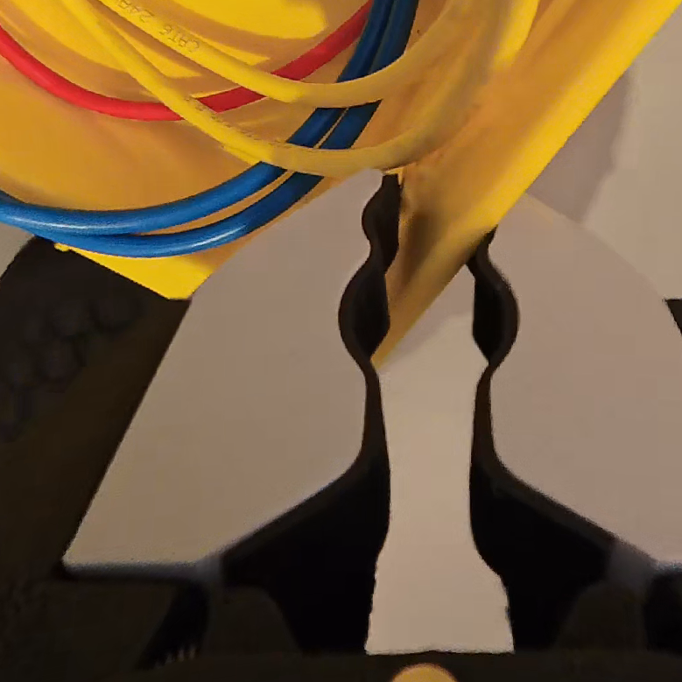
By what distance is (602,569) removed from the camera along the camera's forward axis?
2.62 inches

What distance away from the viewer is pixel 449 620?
362 millimetres

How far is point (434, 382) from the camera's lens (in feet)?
0.879

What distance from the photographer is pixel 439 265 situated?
0.392 feet

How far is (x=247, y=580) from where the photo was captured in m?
0.071

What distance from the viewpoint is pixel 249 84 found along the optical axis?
0.536 ft
